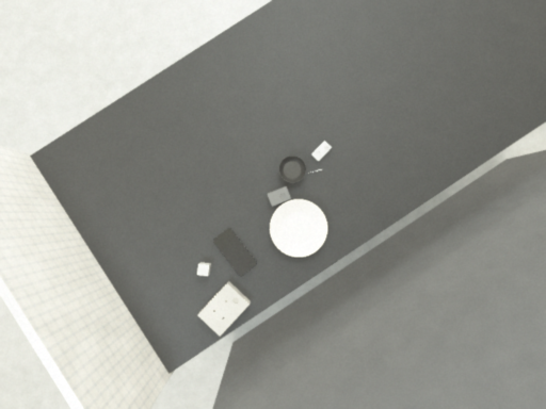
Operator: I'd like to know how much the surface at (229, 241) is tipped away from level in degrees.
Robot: 0°
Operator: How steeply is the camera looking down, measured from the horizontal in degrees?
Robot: 88°
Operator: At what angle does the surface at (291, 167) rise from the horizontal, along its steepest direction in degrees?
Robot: 1°
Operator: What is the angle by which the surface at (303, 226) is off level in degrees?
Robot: 0°
